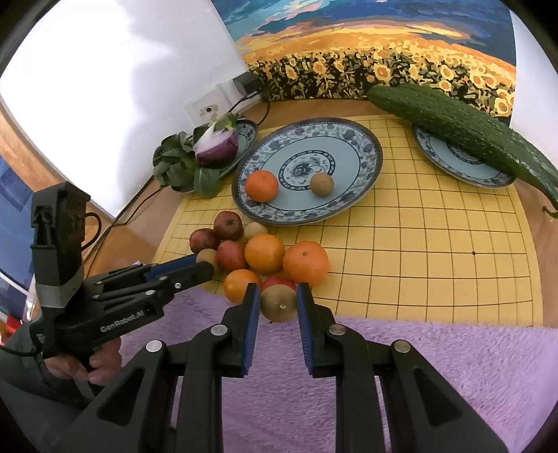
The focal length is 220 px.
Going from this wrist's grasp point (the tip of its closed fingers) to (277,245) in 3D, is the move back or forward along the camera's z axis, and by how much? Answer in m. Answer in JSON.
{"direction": "forward", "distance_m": 0.049}

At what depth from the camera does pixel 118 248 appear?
0.355 metres

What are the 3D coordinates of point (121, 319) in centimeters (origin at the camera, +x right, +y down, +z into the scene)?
(-9.9, 5.4, 9.9)

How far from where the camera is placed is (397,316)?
0.437 feet

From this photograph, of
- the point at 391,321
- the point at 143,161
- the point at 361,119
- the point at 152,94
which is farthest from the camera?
the point at 143,161

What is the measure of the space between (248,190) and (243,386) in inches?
7.35

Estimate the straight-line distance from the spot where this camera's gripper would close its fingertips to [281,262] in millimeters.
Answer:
49

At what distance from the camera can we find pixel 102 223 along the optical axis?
42.6 centimetres

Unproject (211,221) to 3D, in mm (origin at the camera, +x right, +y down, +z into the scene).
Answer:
(-88, -15, 264)

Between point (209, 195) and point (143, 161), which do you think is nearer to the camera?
point (209, 195)

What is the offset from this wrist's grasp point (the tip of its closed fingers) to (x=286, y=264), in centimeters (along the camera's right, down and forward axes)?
(0.4, -1.3, 3.2)

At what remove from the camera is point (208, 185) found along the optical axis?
0.275 meters

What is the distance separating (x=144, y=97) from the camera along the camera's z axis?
316 mm

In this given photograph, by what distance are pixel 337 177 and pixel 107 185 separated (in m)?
0.519

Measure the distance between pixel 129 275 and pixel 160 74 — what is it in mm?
407

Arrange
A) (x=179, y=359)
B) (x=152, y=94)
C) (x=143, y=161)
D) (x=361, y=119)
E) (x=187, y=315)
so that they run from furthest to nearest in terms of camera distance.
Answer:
1. (x=143, y=161)
2. (x=152, y=94)
3. (x=361, y=119)
4. (x=187, y=315)
5. (x=179, y=359)

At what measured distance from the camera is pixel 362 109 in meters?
0.285

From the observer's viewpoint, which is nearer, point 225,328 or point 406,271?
point 225,328

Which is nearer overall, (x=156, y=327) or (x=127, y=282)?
(x=127, y=282)

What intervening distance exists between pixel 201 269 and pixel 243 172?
145mm

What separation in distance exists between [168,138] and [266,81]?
0.788 ft

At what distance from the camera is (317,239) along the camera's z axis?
194 mm

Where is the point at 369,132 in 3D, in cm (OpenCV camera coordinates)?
(10.3, -11.7, 21.4)

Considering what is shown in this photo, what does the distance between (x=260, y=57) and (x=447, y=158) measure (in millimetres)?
379

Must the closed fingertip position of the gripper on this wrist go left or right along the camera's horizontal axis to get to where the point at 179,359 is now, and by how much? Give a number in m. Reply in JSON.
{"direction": "left", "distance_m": 0.038}

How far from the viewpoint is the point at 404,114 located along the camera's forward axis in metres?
0.193

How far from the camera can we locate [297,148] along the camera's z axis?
267 millimetres
